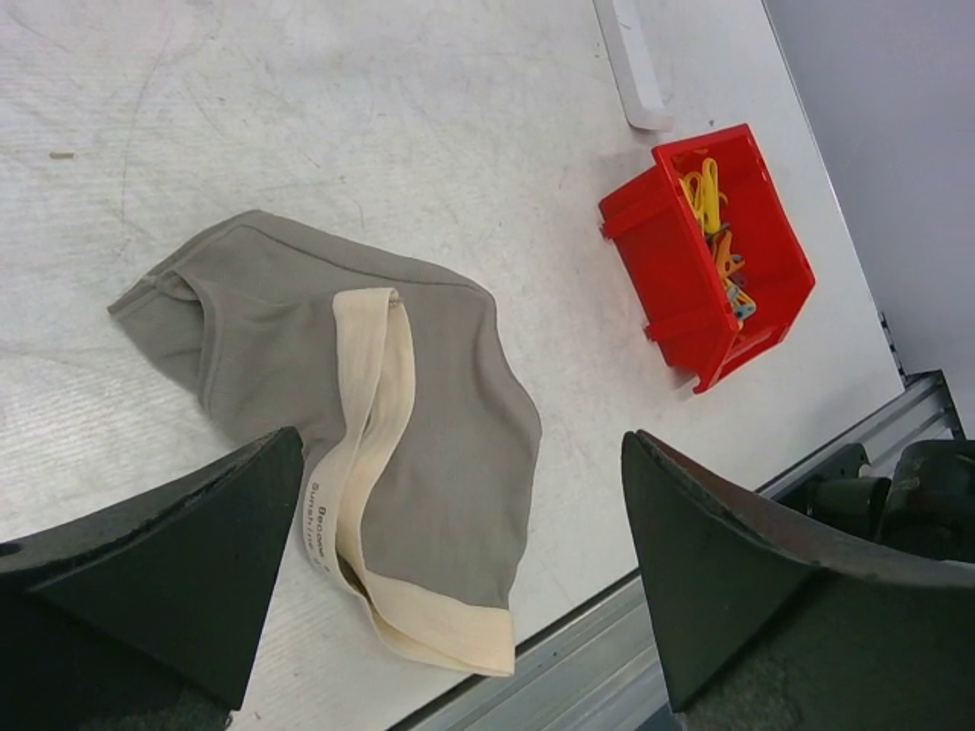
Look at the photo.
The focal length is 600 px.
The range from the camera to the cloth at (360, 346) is 12 inches.
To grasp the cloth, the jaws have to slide left.
